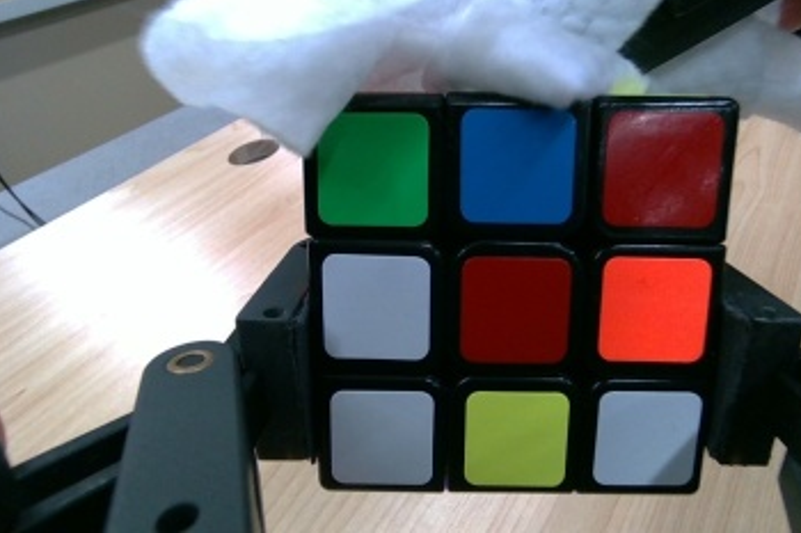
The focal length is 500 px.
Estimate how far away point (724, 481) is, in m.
0.186
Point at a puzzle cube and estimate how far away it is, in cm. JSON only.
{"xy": [518, 293], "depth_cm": 7.7}
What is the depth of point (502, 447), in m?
0.081
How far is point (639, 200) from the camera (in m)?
0.073
